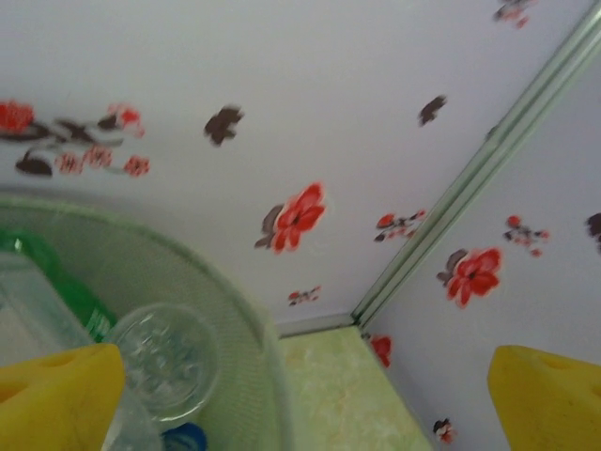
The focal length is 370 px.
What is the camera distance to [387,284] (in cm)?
70.8

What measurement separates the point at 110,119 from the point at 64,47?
60 millimetres

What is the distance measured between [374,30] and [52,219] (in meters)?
0.32

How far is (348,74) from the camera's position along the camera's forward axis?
1.232ft

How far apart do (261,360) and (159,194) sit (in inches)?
8.80

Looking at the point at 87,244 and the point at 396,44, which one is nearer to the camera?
the point at 87,244

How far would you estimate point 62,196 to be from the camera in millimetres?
325

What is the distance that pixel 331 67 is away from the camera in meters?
0.36

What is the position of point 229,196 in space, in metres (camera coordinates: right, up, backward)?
(-0.079, 0.032, -0.412)

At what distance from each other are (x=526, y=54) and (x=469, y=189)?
203 mm

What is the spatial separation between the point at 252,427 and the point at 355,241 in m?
0.41

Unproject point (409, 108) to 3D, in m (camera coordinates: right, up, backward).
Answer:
(0.133, 0.141, -0.446)

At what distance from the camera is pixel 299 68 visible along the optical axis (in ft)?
1.14

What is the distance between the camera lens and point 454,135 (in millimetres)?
521

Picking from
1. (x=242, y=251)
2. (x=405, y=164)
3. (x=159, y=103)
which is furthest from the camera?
(x=405, y=164)

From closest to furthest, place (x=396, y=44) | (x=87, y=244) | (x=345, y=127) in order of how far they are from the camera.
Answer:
(x=87, y=244), (x=396, y=44), (x=345, y=127)

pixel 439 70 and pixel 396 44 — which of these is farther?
pixel 439 70

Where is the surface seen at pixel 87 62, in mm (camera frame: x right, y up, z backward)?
(-156, 119, -267)

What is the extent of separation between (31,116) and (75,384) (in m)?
0.28

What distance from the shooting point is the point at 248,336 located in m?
0.23

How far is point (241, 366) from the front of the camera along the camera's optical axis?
22.6 centimetres

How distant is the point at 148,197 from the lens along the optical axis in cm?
36.5

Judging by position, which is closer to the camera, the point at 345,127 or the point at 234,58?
the point at 234,58
